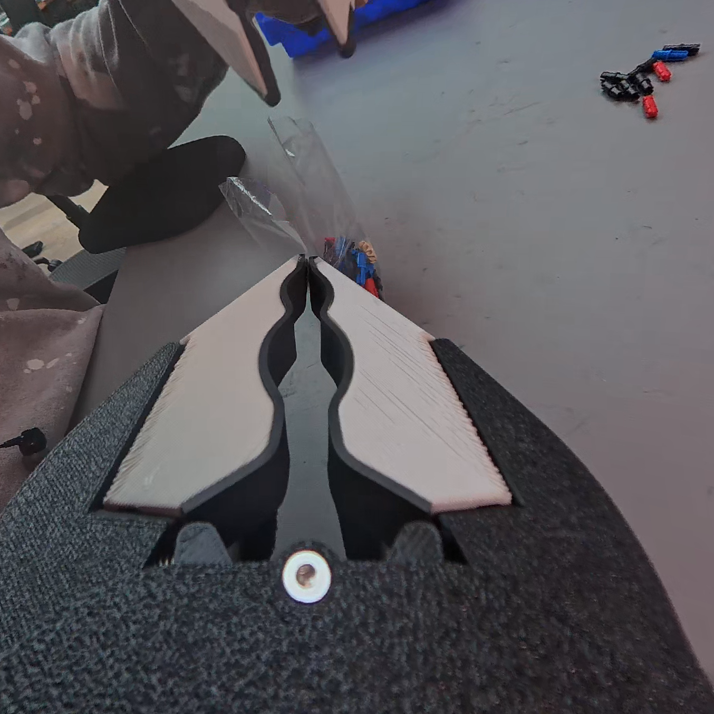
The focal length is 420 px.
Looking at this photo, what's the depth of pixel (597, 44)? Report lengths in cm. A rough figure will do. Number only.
27

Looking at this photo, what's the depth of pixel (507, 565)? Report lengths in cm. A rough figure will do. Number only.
6

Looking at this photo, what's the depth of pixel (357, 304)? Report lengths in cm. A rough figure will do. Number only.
11

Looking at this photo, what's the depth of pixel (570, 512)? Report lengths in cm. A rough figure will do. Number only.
7

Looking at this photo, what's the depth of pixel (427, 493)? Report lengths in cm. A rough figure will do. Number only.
7

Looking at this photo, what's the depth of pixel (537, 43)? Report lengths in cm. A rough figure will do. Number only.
29

